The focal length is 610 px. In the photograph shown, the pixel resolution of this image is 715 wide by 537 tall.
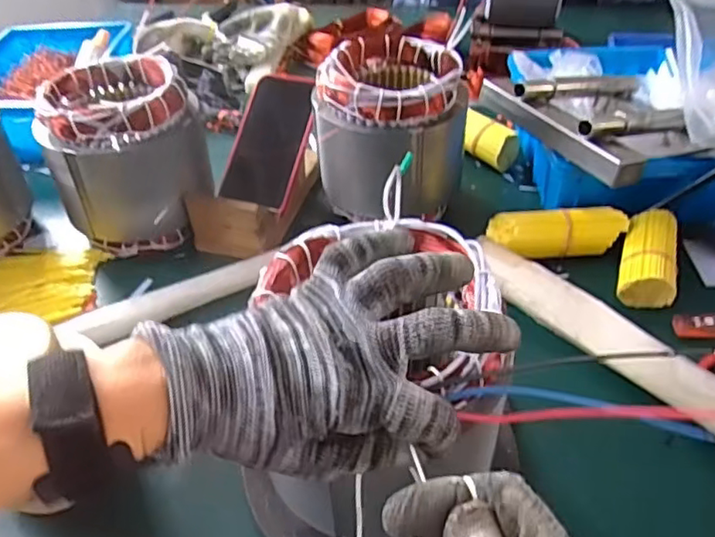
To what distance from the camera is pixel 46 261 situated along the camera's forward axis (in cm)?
62.3

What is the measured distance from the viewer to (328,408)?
262 millimetres

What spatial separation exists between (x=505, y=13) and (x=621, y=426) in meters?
0.682

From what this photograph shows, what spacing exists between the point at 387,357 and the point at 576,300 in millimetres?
304

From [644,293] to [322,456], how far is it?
0.394 metres

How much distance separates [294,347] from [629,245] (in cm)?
42.3

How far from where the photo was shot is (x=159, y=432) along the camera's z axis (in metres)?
0.249

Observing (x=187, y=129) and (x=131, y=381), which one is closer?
(x=131, y=381)

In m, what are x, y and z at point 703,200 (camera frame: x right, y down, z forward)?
(0.349, -0.069, 0.626)

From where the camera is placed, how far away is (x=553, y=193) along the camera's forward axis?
25.40 inches

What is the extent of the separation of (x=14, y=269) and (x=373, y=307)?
0.494 meters

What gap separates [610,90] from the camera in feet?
2.223

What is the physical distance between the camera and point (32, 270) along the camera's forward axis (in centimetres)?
61.5

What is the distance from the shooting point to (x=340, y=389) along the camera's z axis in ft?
0.858

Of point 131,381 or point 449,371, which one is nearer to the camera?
point 131,381

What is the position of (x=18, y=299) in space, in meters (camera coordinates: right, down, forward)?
(-0.323, 0.029, 0.577)

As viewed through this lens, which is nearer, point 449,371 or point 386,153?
point 449,371

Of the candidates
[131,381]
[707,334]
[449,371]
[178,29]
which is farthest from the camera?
[178,29]

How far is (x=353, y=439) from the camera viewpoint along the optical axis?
274 millimetres

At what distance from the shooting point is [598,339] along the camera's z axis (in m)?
0.496

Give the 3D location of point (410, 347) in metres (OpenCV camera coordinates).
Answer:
(0.022, 0.034, 0.263)

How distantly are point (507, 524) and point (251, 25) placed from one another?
94.3 centimetres

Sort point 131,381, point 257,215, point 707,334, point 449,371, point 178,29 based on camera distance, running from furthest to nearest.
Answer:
point 178,29
point 257,215
point 707,334
point 449,371
point 131,381
